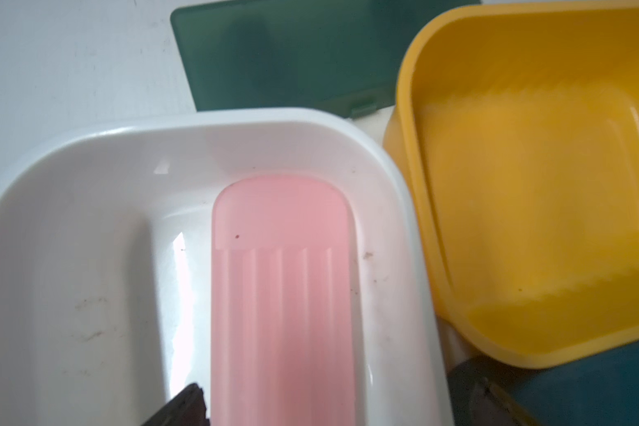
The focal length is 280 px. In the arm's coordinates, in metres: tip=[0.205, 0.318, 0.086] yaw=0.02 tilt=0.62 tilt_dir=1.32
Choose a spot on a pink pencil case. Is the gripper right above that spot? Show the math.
Pink pencil case: pixel (284, 337)
Where the gripper would land: (319, 355)
Error right in the image ≈ -0.020 m
Error up in the image ≈ 0.008 m
Image right, in the arm's axes = (cos(yaw), sin(yaw)) = (cos(0.02), sin(0.02)) = (1.000, 0.020)
Image up, in the arm's axes = (-sin(yaw), cos(yaw)) = (-0.020, 1.000)
Move = error right * image right + error up * image up = -0.020 * (1.000, 0.020) + 0.008 * (-0.020, 1.000) = (-0.020, 0.008) m
Goal = tip + move = (0.205, 0.318) + (-0.020, 0.008) = (0.185, 0.326) m
Distance to move = sqrt((-0.020)^2 + 0.008^2) = 0.022 m
Lined up (within 0.02 m)? 0.022 >= 0.02, so no
